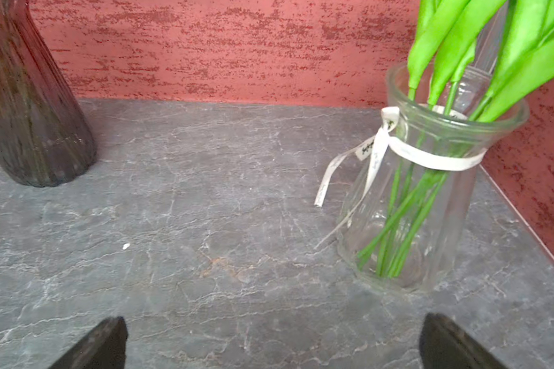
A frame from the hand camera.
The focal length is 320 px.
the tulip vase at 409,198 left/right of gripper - right
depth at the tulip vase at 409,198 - 24.3 centimetres
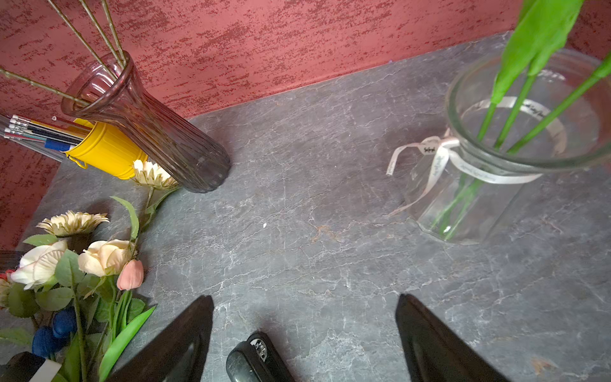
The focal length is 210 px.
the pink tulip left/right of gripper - left
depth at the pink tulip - 35.1 centimetres
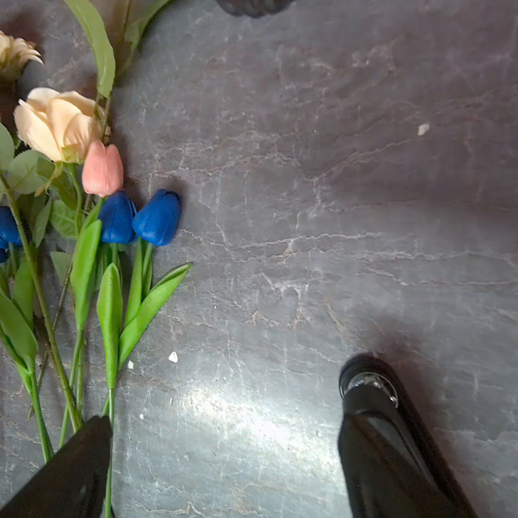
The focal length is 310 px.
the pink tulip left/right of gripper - left
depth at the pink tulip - 26.8 centimetres
